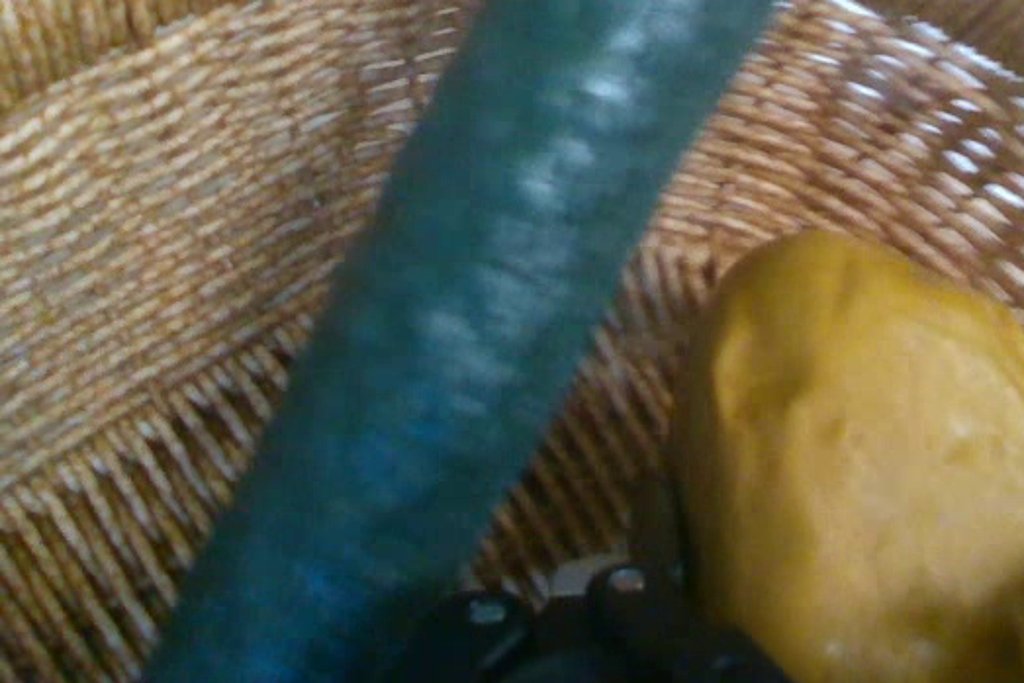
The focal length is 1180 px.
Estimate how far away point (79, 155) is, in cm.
18.9
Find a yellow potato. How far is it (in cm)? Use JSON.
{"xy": [870, 462], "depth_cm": 14.8}
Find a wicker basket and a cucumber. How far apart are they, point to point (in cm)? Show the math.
Wicker basket: at (177, 210), depth ≈ 20.7 cm
Cucumber: at (490, 325), depth ≈ 15.1 cm
Gap in the image plane ≈ 6.4 cm
Depth gap = 20.7 - 15.1 = 5.6 cm
Distance = √(gap in the image plane² + depth gap²) = √(6.4² + 5.6²) = 8.5 cm
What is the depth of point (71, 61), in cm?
17.6
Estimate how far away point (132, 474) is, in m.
0.212
